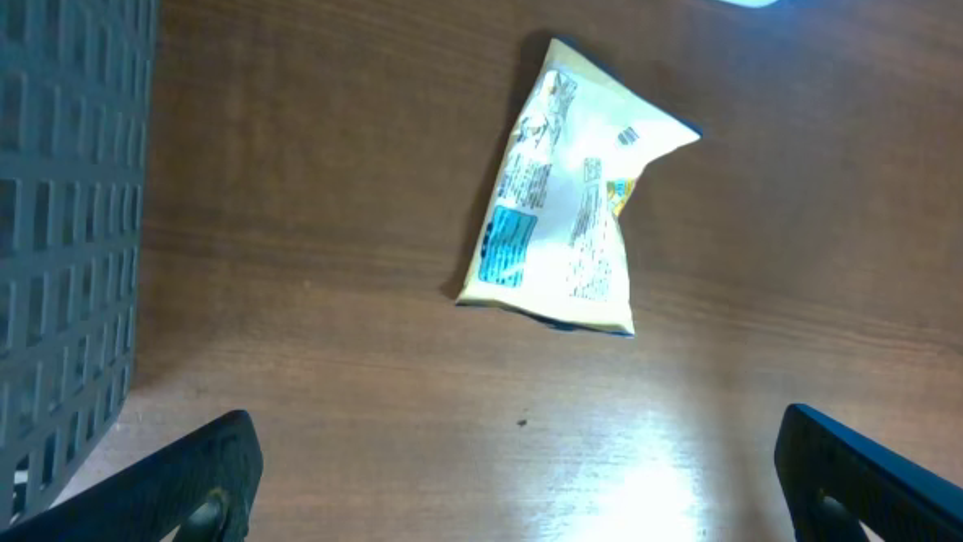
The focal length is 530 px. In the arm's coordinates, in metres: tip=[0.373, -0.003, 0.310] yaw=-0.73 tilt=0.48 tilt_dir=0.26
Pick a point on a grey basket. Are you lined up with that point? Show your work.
Grey basket: at (77, 2)
Spot straight below the gripper: (407, 267)
Offset right in the image ≈ -0.145 m
Offset up in the image ≈ 0.129 m
Image right, in the arm's axes = (cos(yaw), sin(yaw)) = (cos(-0.73), sin(-0.73)) = (0.745, -0.667)
Image up, in the arm's axes = (-sin(yaw), cos(yaw)) = (0.667, 0.745)
Move = offset right × image right + offset up × image up = -0.145 × (0.745, -0.667) + 0.129 × (0.667, 0.745) = (-0.022, 0.193) m
Goal = tip + move = (0.373, -0.003) + (-0.022, 0.193) = (0.351, 0.190) m
Distance to move = √((-0.022)² + 0.193²) = 0.194 m
Lined up (within 0.02 m)? 0.194 ≥ 0.02, so no
